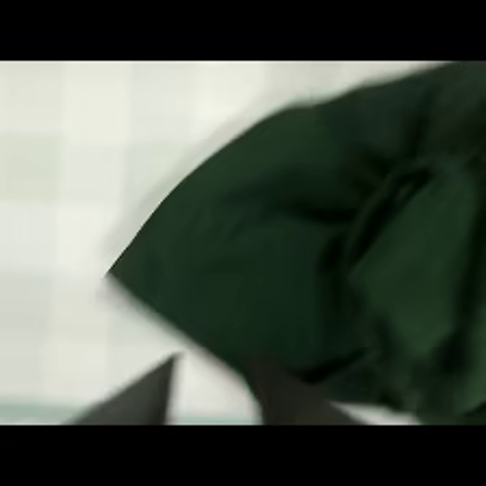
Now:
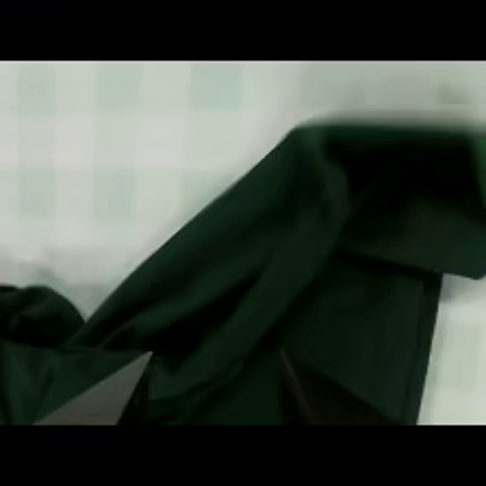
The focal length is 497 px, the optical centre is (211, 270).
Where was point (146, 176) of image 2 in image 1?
out of view
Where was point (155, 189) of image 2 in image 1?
out of view
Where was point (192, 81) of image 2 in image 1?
out of view
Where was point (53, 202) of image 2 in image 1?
out of view
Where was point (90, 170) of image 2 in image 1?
out of view
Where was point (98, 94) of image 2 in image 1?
out of view
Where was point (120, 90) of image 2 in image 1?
out of view
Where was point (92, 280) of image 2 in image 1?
out of view
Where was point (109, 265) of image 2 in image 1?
out of view
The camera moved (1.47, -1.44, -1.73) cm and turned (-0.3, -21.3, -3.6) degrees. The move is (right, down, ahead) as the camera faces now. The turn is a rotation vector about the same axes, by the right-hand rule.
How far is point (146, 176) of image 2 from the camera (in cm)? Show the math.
Match in image 1: out of view, so can't triangulate
Estimated depth ~ 37.7 cm
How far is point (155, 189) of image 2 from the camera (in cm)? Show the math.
Match in image 1: out of view, so can't triangulate
Estimated depth ~ 37.5 cm
